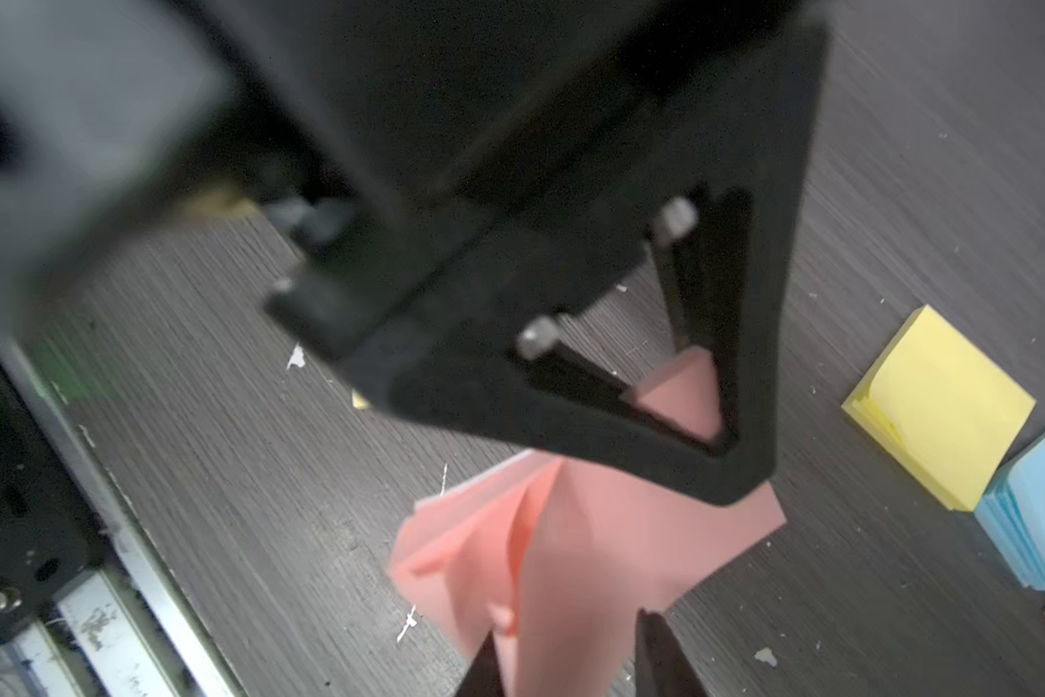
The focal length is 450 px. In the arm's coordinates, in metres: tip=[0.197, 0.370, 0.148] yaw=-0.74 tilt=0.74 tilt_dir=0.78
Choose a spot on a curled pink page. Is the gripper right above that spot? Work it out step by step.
Curled pink page: at (537, 558)
Where the gripper would land: (589, 634)
Error right in the image ≈ -0.011 m
Error up in the image ≈ 0.015 m
Image right, in the arm's axes = (cos(yaw), sin(yaw)) = (cos(-0.74), sin(-0.74)) = (0.738, -0.674)
Image up, in the arm's axes = (-sin(yaw), cos(yaw)) = (0.674, 0.738)
Move = error right × image right + error up × image up = -0.011 × (0.738, -0.674) + 0.015 × (0.674, 0.738) = (0.002, 0.018) m
Goal = tip + move = (0.197, 0.370) + (0.002, 0.018) = (0.199, 0.388) m
Distance to move = √(0.002² + 0.018²) = 0.018 m
Lined up (within 0.02 m)? 0.018 < 0.02, so yes
